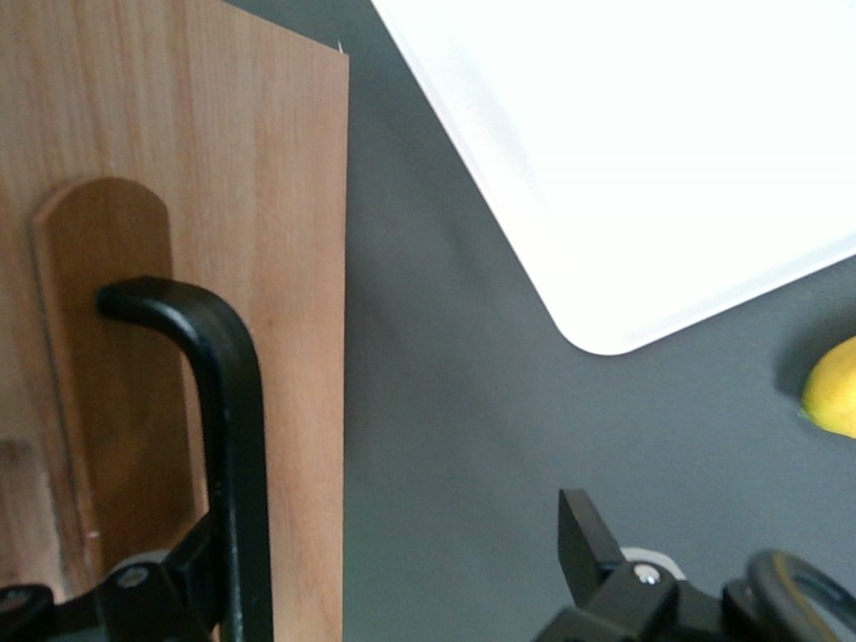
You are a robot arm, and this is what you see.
end-effector offset to the lemon located at (x=831, y=384) = right: 9 in, up: 0 in, forward: 5 in
